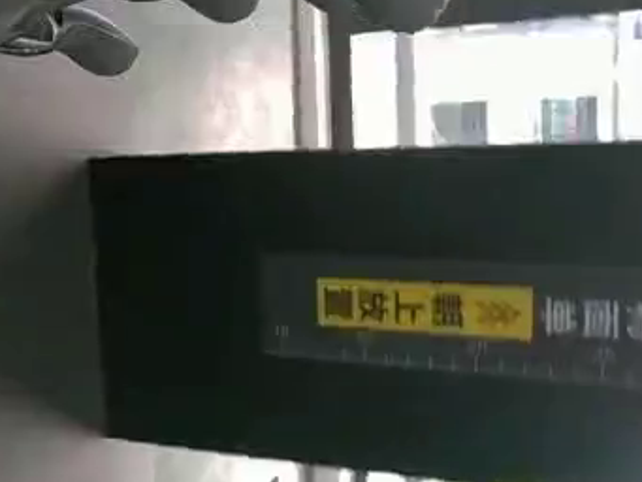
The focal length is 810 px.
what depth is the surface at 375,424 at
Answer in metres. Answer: about 0.367 m
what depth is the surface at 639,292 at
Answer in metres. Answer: about 0.325 m
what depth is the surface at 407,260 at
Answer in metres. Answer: about 0.354 m
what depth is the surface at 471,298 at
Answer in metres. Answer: about 0.346 m
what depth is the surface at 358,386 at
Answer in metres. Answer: about 0.367 m
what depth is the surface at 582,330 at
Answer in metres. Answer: about 0.333 m
